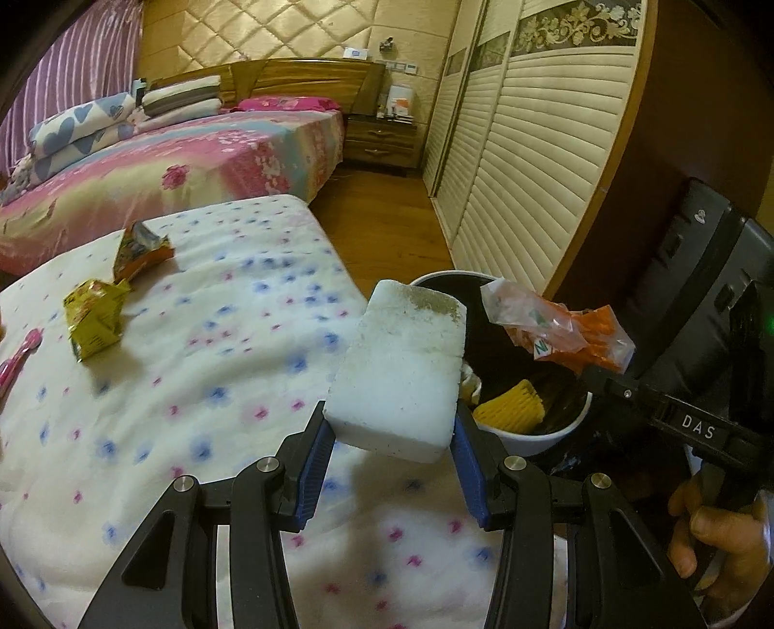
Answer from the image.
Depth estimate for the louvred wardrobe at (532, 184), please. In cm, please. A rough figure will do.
68 cm.
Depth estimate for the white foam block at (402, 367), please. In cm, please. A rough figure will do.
11 cm.
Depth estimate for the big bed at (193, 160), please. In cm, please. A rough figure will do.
46 cm.
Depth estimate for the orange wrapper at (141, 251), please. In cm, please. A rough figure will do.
19 cm.
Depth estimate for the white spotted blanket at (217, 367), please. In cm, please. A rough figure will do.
16 cm.
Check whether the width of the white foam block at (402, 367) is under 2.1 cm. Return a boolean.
False
